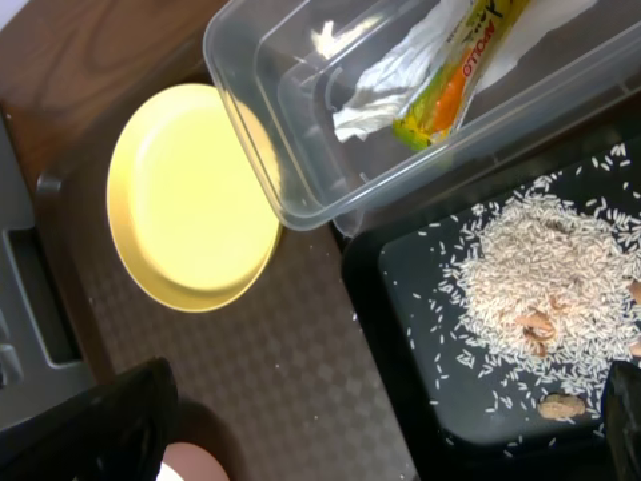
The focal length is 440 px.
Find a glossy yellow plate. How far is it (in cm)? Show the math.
Position in the image: (192, 221)
Opposite edges: (138, 110), (228, 302)
Size in pixels = sqrt((228 - 138)^2 + (302 - 110)^2) = 212 px
Real size: about 18.2 cm
Depth = focal length * real size / size in pixels = 440 * 18.2 / 212 = 37.8 cm
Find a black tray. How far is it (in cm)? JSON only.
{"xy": [391, 251], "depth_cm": 31.1}
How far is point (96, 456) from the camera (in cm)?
7.0
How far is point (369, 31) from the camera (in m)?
0.294
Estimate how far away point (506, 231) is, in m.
0.280
